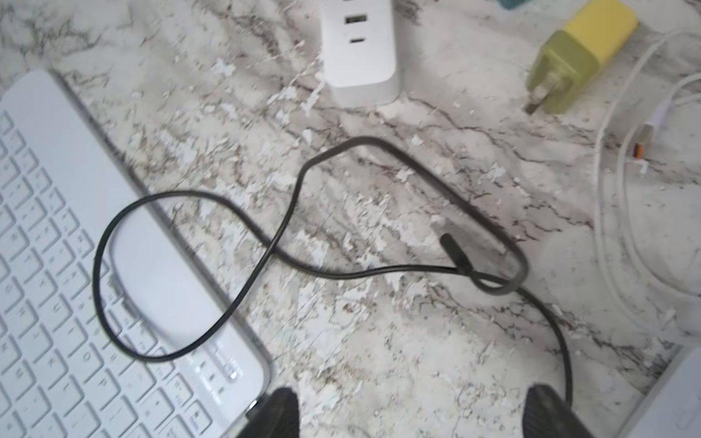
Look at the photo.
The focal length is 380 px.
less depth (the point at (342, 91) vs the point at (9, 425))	the point at (342, 91)
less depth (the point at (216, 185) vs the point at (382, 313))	the point at (382, 313)
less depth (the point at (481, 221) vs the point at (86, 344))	the point at (481, 221)
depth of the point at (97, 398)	23.4 centimetres
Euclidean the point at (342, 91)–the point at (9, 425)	24.8 centimetres
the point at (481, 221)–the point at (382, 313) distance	7.1 centimetres
